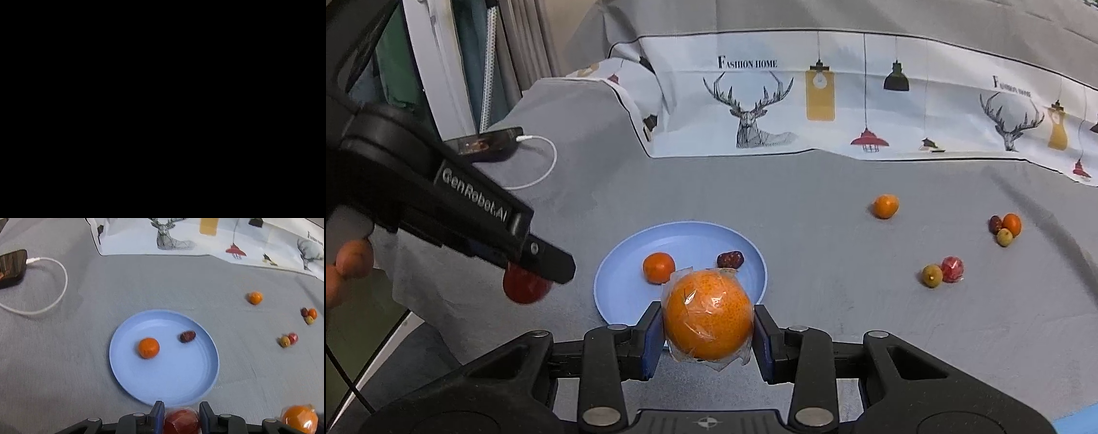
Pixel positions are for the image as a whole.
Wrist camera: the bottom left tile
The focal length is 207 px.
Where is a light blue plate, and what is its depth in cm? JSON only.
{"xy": [189, 390], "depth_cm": 36.1}
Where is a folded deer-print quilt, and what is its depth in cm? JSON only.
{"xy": [217, 226], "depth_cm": 60.4}
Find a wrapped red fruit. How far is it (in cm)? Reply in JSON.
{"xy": [181, 430], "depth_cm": 12.8}
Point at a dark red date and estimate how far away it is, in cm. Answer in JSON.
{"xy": [187, 337], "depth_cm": 40.1}
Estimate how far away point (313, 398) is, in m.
0.421
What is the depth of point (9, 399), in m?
0.172
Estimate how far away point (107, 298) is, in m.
0.415
